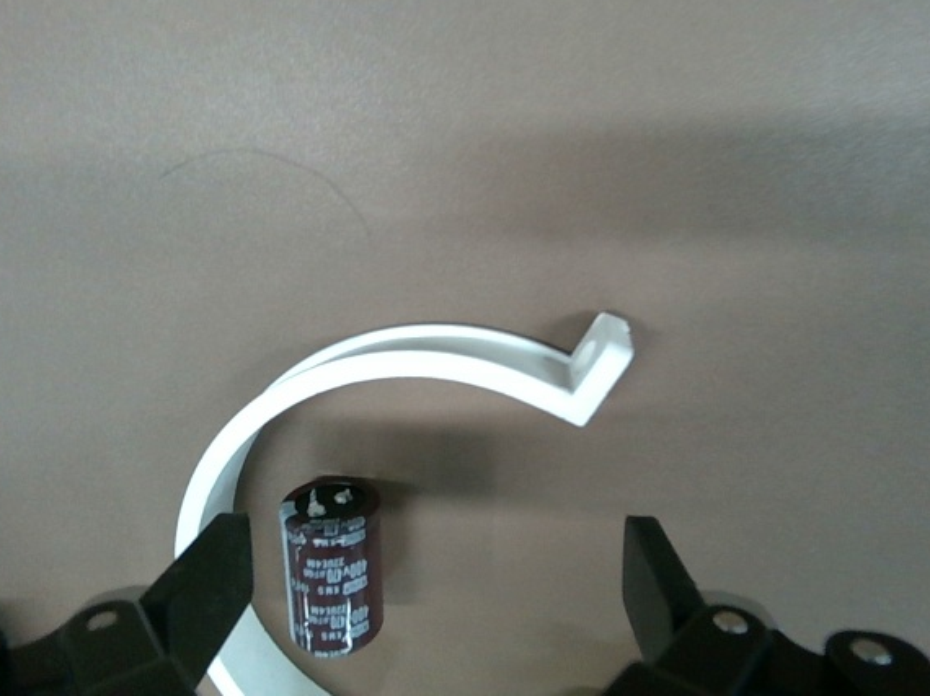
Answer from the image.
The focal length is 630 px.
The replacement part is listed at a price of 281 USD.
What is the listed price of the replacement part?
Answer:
The listed price of the replacement part is 281 USD.
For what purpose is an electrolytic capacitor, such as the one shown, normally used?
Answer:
It is normally used to store and release electrical energy in a circuit.
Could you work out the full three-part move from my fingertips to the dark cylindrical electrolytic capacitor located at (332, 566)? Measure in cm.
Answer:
Looks like 3.2 centimetres left, 1.4 centimetres down and 1.8 centimetres forward.
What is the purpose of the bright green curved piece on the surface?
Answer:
The curved piece is white, not green.
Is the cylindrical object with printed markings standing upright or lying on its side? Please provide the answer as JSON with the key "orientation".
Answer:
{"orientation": "upright"}
